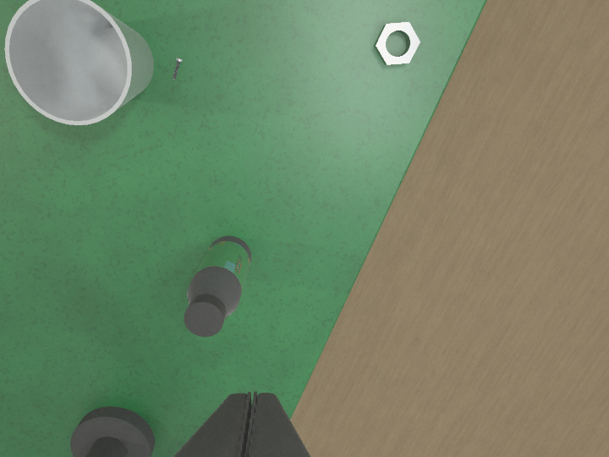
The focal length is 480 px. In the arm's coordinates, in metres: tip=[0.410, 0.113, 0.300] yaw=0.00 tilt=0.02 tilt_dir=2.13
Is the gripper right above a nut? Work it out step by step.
Nut: at (409, 40)
Going straight down, the gripper lands at: (294, 148)
Gap right in the picture ~ 0.098 m
Gap up in the picture ~ 0.091 m
Picture right, in the arm's axes = (cos(yaw), sin(yaw)) = (cos(0.00), sin(0.00)) = (1.000, 0.000)
Picture up, in the arm's axes = (-sin(yaw), cos(yaw)) = (0.000, 1.000)
Move = gap right * picture right + gap up * picture up = 0.098 * (1.000, 0.000) + 0.091 * (0.000, 1.000) = (0.098, 0.091) m
Goal = tip + move = (0.410, 0.113) + (0.098, 0.091) = (0.508, 0.204) m
Length of the move = sqrt(0.098**2 + 0.091**2) = 0.134 m
Lined up (within 0.02 m)? 0.134 >= 0.02, so no
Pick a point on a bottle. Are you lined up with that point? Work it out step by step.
Bottle: at (216, 285)
Going straight down, the gripper lands at: (294, 148)
Gap right in the picture ~ -0.061 m
Gap up in the picture ~ -0.092 m
Picture right, in the arm's axes = (cos(yaw), sin(yaw)) = (cos(0.00), sin(0.00)) = (1.000, 0.000)
Picture up, in the arm's axes = (-sin(yaw), cos(yaw)) = (0.000, 1.000)
Move = gap right * picture right + gap up * picture up = -0.061 * (1.000, 0.000) + (-0.092) * (0.000, 1.000) = (-0.061, -0.092) m
Goal = tip + move = (0.410, 0.113) + (-0.061, -0.092) = (0.349, 0.021) m
Length of the move = sqrt((-0.061)**2 + (-0.092)**2) = 0.110 m
Lined up (within 0.02 m)? 0.110 >= 0.02, so no
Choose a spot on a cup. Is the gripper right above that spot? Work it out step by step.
Cup: at (75, 60)
Going straight down, the gripper lands at: (294, 148)
Gap right in the picture ~ -0.183 m
Gap up in the picture ~ 0.080 m
Picture right, in the arm's axes = (cos(yaw), sin(yaw)) = (cos(0.00), sin(0.00)) = (1.000, 0.000)
Picture up, in the arm's axes = (-sin(yaw), cos(yaw)) = (0.000, 1.000)
Move = gap right * picture right + gap up * picture up = -0.183 * (1.000, 0.000) + 0.080 * (0.000, 1.000) = (-0.183, 0.080) m
Goal = tip + move = (0.410, 0.113) + (-0.183, 0.080) = (0.227, 0.193) m
Length of the move = sqrt((-0.183)**2 + 0.080**2) = 0.200 m
Lined up (within 0.02 m)? 0.200 >= 0.02, so no
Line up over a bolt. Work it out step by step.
Bolt: at (177, 67)
Going straight down, the gripper lands at: (294, 148)
Gap right in the picture ~ -0.102 m
Gap up in the picture ~ 0.073 m
Picture right, in the arm's axes = (cos(yaw), sin(yaw)) = (cos(0.00), sin(0.00)) = (1.000, 0.000)
Picture up, in the arm's axes = (-sin(yaw), cos(yaw)) = (0.000, 1.000)
Move = gap right * picture right + gap up * picture up = -0.102 * (1.000, 0.000) + 0.073 * (0.000, 1.000) = (-0.102, 0.073) m
Goal = tip + move = (0.410, 0.113) + (-0.102, 0.073) = (0.308, 0.186) m
Length of the move = sqrt((-0.102)**2 + 0.073**2) = 0.125 m
Already lined up (within 0.02 m)? 0.125 >= 0.02, so no
